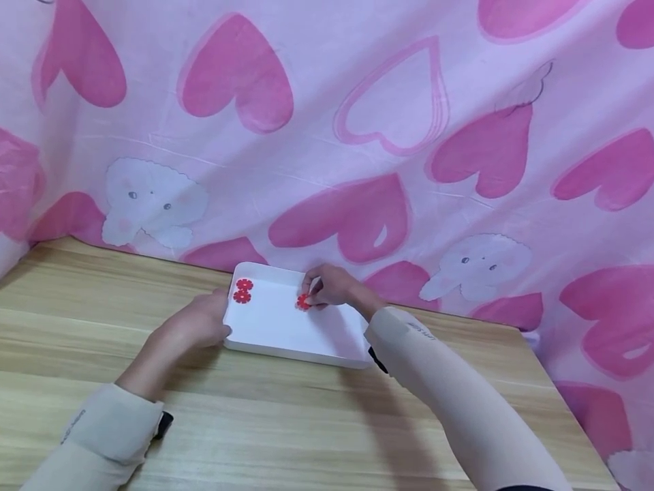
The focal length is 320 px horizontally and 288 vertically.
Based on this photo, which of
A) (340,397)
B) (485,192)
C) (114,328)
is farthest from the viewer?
(485,192)

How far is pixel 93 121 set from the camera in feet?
1.358

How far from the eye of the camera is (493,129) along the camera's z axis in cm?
49.2

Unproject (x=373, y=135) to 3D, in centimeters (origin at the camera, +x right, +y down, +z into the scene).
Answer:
(6.5, -17.5, 46.3)

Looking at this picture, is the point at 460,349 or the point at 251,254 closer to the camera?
the point at 251,254

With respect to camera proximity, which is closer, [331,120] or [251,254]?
[331,120]

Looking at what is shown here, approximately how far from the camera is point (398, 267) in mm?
649

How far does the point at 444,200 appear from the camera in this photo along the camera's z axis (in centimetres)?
55.6

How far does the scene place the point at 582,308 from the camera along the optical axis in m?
0.706

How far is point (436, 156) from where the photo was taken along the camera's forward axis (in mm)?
509

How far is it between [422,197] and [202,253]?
404 mm

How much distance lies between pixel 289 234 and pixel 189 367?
0.281 metres

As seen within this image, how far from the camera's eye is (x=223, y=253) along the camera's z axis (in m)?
0.573

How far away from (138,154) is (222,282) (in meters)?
0.278

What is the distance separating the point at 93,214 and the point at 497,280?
30.35 inches

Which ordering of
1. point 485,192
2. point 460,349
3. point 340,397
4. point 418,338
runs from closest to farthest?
1. point 418,338
2. point 340,397
3. point 485,192
4. point 460,349

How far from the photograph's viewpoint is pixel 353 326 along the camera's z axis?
0.603m

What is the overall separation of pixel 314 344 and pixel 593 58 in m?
0.587

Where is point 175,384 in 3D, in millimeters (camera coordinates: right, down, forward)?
(-212, 215, 425)

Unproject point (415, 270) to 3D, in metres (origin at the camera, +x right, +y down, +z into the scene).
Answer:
(0.175, 0.055, 0.656)

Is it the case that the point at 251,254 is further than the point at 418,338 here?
Yes

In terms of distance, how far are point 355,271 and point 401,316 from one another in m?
0.226

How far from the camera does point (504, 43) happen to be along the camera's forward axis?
1.322 ft
